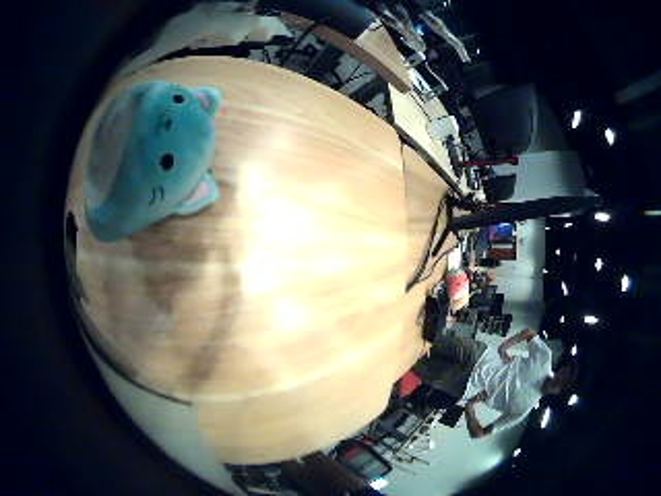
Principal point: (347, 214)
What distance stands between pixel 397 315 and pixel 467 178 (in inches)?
51.97

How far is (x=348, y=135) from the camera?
216mm

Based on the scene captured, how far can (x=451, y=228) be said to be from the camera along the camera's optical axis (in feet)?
0.970

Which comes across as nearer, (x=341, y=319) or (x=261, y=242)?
(x=261, y=242)

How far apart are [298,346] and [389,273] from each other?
0.179m

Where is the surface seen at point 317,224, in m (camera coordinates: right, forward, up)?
(-0.033, 0.179, 0.005)

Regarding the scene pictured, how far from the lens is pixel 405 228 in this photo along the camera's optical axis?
0.294 meters

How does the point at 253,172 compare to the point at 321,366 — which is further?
the point at 321,366

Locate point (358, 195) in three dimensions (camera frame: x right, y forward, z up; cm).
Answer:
(1.9, 22.1, 4.9)

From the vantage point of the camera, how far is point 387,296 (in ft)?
0.831

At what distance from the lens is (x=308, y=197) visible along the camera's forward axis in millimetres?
174

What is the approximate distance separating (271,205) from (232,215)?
40 millimetres

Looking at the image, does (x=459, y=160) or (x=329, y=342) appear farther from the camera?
(x=459, y=160)

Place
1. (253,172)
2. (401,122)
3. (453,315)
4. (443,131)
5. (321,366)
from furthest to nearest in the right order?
1. (453,315)
2. (443,131)
3. (401,122)
4. (321,366)
5. (253,172)

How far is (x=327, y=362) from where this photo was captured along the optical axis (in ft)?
0.571

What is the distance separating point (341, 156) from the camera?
0.206 m

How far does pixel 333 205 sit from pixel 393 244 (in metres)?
0.136

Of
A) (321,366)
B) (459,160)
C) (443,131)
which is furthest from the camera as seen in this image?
(459,160)

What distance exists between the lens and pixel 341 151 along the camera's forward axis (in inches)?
8.14

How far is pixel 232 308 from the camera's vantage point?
0.117 metres

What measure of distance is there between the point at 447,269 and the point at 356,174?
0.635m

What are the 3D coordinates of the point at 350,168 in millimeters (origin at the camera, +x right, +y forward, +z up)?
(7, 214, 87)

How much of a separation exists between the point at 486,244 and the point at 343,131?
4.018 feet
